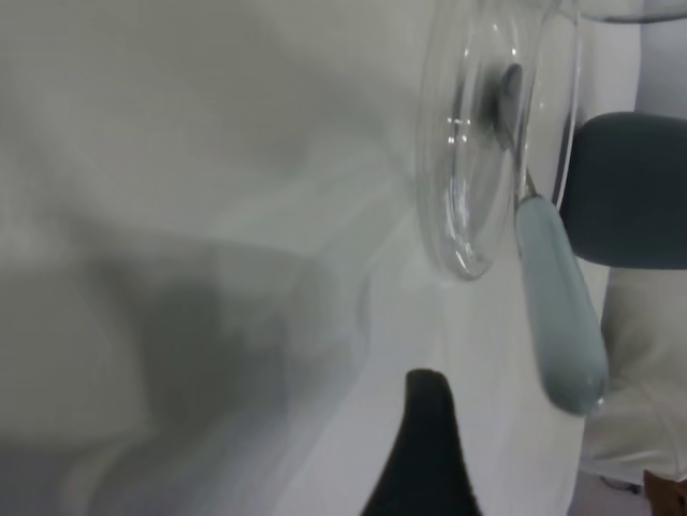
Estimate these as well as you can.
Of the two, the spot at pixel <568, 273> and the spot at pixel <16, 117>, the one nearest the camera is the spot at pixel <16, 117>.
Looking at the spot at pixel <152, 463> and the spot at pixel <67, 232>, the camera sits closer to the spot at pixel <67, 232>.
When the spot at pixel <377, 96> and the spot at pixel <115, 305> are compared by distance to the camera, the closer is the spot at pixel <115, 305>.
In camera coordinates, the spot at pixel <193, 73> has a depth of ten centimetres.
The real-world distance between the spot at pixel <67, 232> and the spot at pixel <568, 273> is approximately nine centimetres.
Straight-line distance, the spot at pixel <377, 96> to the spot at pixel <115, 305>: eight centimetres.
